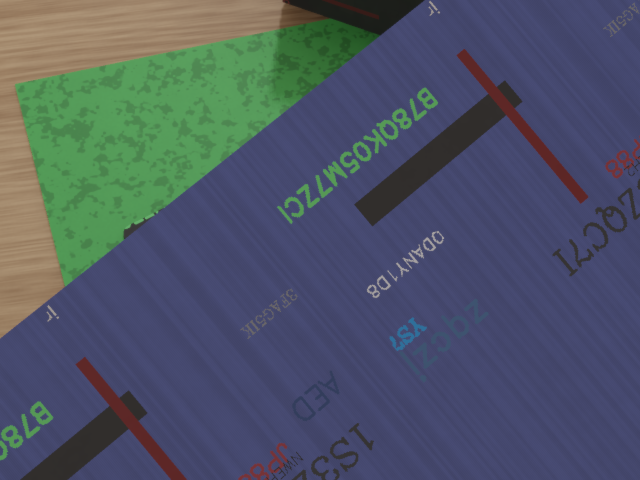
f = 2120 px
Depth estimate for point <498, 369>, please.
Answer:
Depth: 15.2 inches.
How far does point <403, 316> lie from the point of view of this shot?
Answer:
Its depth is about 15.1 inches.
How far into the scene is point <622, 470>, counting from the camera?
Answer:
Approximately 15.2 inches.
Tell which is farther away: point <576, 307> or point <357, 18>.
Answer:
Looks like point <357, 18>.
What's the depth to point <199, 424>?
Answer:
Roughly 14.7 inches from the viewpoint.
